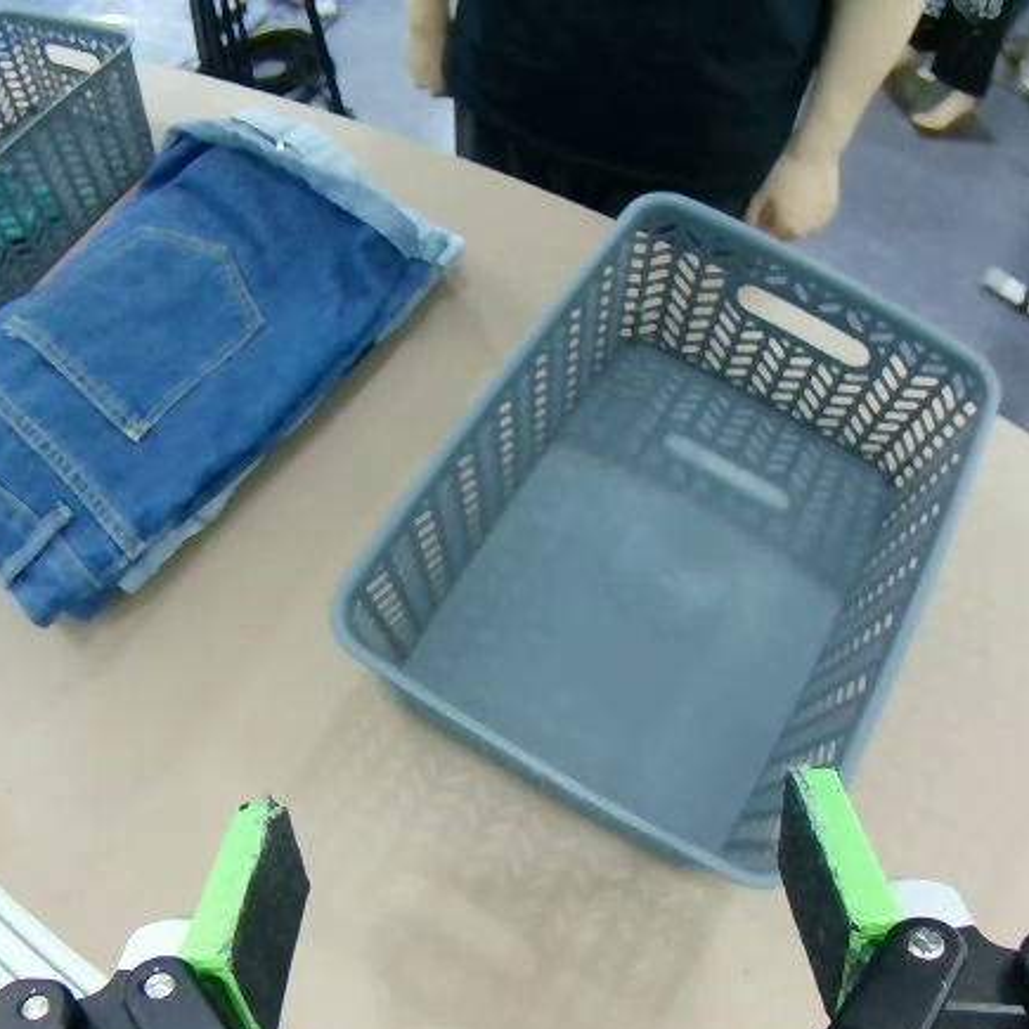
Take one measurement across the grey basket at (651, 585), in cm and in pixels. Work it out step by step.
Physical span ≈ 22.2 cm
Opposite edges: (481, 405), (903, 655)
Apparent span = sqrt((903 - 481)^2 + (655 - 405)^2) = 490 px
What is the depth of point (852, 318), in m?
0.445
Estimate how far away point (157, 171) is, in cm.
50.6
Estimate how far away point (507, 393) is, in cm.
39.9
